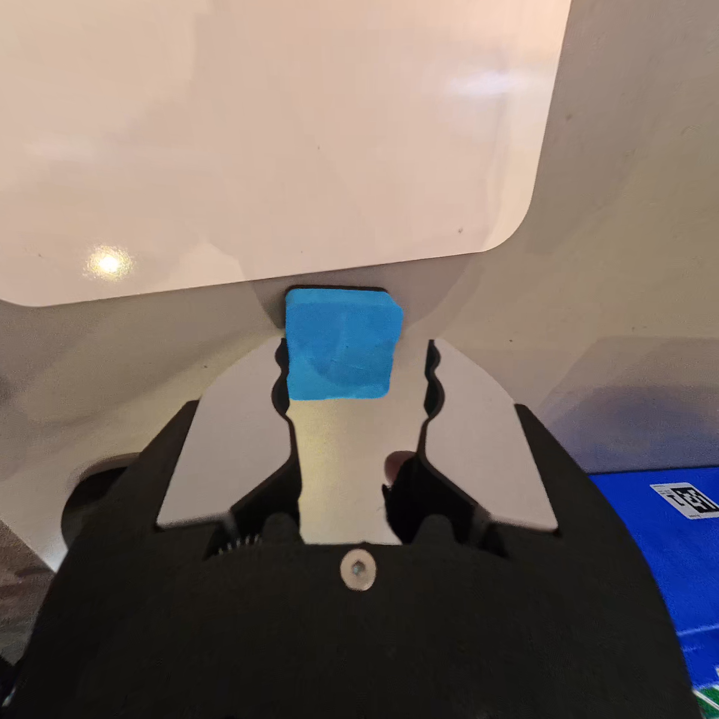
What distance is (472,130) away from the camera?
115 millimetres

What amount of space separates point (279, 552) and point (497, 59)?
0.16 metres

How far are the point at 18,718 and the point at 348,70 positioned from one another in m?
0.16

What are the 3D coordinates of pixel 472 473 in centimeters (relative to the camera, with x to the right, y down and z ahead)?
(2.6, 2.7, 7.0)

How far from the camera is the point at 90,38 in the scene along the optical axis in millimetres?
89

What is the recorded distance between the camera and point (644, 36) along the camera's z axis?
10.8 centimetres

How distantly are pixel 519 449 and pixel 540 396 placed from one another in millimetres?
144

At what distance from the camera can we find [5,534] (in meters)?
1.26

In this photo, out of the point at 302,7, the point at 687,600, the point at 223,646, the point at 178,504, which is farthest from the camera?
the point at 687,600

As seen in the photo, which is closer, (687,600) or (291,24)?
(291,24)

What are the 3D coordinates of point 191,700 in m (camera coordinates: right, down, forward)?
(-0.021, 0.042, 0.037)

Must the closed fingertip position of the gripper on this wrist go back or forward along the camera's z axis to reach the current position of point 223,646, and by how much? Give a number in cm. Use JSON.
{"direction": "back", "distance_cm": 10.3}

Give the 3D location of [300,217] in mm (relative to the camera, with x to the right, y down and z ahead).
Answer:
(-24, -57, 122)

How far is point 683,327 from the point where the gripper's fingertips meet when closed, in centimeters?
20.3

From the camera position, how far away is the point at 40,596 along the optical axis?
1.50 meters

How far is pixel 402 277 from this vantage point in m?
0.14

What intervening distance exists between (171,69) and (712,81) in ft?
0.66

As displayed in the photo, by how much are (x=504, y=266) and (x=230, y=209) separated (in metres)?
0.12

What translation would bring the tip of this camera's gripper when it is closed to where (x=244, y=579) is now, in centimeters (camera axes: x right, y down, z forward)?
(-1.7, 4.3, -9.6)

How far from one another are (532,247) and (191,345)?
169 millimetres

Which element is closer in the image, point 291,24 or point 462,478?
point 462,478

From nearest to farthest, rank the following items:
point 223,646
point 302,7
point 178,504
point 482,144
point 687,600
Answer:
point 223,646 < point 178,504 < point 302,7 < point 482,144 < point 687,600

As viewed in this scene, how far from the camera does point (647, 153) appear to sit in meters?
0.13

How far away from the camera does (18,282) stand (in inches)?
4.67

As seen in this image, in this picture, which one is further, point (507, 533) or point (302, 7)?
point (302, 7)

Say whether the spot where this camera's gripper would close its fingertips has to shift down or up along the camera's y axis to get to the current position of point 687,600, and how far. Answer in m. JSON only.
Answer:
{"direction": "down", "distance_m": 0.138}

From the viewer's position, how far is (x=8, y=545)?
1.29 metres
